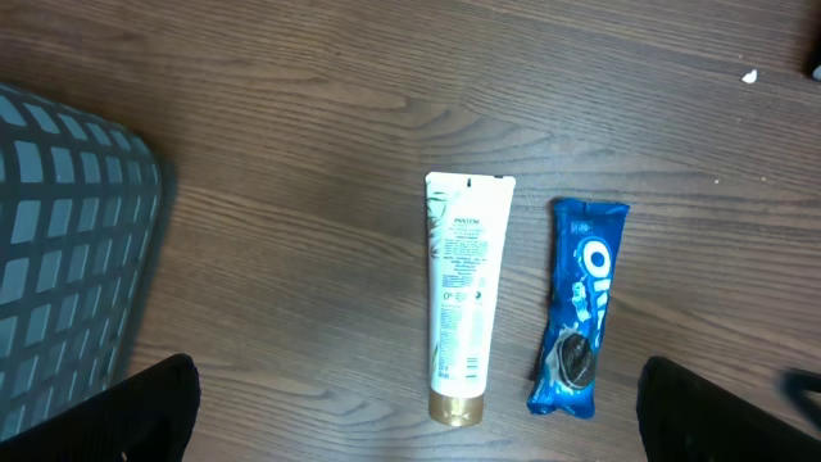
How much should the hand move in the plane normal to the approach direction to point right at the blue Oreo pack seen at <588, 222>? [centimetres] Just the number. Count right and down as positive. 14.5, 7.2
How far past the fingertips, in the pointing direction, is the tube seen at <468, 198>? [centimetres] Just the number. 26.9
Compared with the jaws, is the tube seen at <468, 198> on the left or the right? right
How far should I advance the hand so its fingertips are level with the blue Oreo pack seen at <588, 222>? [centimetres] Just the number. 24.4
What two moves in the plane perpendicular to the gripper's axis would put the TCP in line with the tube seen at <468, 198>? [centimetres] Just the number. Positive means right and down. 4.8, 6.1
